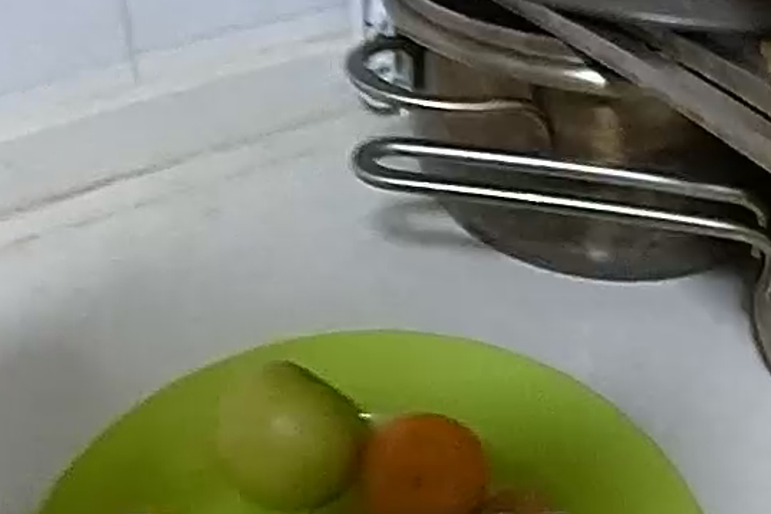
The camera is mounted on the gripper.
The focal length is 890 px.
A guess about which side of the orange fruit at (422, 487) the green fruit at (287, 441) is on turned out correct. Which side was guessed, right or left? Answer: left
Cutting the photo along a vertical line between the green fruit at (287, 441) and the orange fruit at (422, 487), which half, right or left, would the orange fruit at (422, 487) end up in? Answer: right
